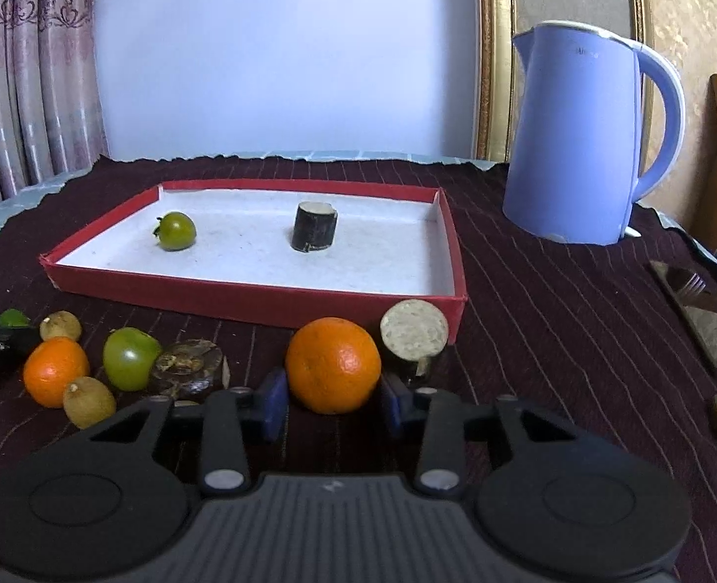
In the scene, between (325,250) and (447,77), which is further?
(447,77)

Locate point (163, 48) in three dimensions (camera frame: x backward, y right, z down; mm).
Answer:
(-803, -567, -728)

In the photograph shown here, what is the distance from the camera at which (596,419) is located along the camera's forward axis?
15.0cm

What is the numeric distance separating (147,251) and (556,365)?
33.8 centimetres

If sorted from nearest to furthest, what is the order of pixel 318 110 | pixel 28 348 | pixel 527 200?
pixel 28 348 → pixel 527 200 → pixel 318 110

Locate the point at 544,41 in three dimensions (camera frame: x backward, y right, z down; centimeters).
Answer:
(-26.7, 19.0, -24.5)

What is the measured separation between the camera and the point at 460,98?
0.751 meters

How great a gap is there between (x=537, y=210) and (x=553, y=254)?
0.064 meters

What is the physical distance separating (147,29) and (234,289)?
44.81 inches

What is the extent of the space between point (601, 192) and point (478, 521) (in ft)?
1.186

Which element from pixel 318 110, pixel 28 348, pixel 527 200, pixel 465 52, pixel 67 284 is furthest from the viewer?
pixel 318 110

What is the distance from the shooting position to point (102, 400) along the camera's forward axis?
135 millimetres

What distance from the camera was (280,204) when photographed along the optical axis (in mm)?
365

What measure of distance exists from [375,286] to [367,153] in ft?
1.523

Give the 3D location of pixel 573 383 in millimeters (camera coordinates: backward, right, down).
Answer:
(-174, 120, 51)

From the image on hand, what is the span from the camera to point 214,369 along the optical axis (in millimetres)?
158

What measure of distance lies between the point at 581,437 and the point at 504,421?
0.062 ft

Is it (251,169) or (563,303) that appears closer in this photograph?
(563,303)

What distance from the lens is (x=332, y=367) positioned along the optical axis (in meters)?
0.126

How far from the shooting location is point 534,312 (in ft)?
0.755

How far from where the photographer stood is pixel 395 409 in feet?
0.324

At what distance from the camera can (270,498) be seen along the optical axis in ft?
0.170

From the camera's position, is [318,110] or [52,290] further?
[318,110]
